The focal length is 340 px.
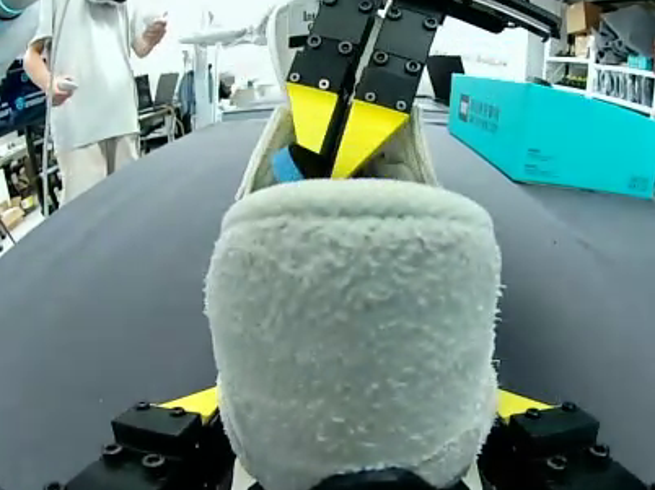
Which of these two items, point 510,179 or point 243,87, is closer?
point 510,179

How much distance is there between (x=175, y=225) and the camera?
31.5 cm

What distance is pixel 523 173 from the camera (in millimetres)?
409

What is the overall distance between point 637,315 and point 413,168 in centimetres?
21.0

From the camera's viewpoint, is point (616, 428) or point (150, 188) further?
point (150, 188)

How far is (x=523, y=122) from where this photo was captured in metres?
0.380

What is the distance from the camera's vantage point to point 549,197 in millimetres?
368

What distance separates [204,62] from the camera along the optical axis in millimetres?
1834

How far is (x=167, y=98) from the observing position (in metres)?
2.089

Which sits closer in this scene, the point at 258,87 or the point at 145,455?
the point at 145,455

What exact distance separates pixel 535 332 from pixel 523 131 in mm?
328

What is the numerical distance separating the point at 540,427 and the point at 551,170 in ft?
1.504

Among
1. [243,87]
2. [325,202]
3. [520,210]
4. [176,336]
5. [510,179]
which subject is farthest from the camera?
[243,87]

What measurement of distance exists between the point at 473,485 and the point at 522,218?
1.023 feet

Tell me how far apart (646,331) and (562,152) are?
32.2 centimetres

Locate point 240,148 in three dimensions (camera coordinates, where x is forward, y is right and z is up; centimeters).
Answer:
(59.5, -16.0, 17.5)

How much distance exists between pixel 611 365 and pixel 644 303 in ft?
0.314

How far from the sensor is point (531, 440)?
0.056 m

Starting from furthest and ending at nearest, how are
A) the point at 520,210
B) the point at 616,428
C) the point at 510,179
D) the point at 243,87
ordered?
the point at 243,87, the point at 510,179, the point at 520,210, the point at 616,428

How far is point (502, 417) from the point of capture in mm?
72

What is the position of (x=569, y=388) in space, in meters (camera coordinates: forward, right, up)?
(0.131, 0.122, -0.072)

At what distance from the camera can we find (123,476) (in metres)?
0.050

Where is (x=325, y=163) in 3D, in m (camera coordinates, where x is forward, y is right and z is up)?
(0.124, -0.001, 0.030)
